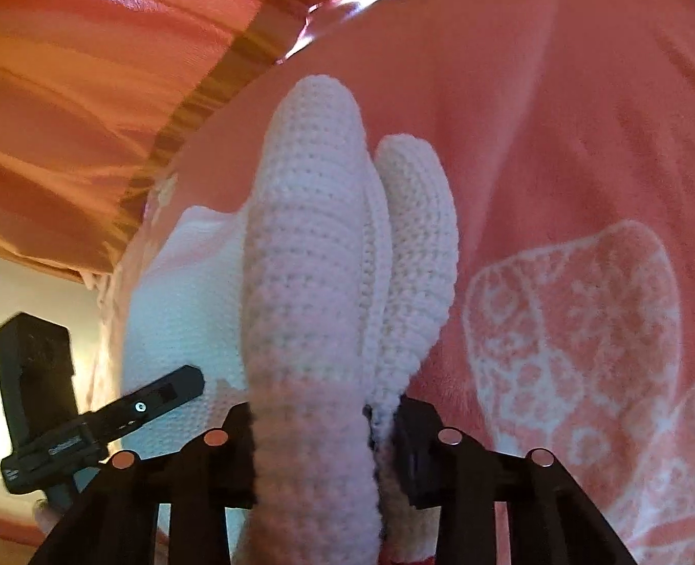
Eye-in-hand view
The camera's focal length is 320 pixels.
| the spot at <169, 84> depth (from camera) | 13.3 in |
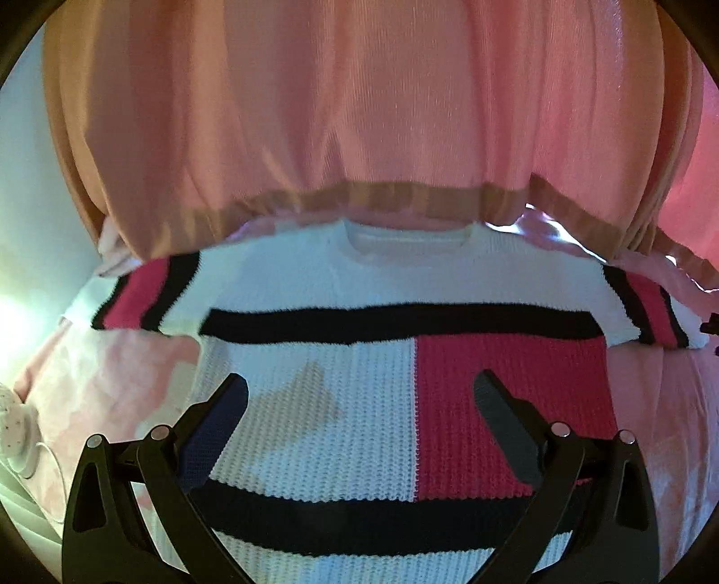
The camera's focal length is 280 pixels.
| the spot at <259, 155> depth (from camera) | 12.5 in |
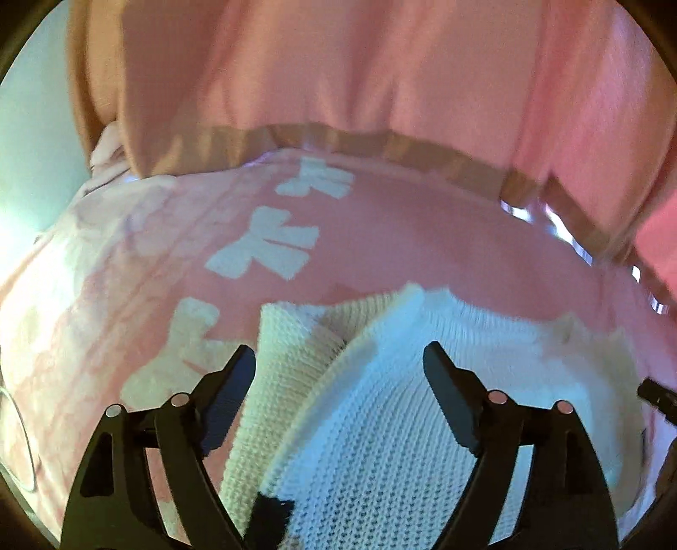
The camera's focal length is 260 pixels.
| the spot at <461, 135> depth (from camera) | 11.6 in |
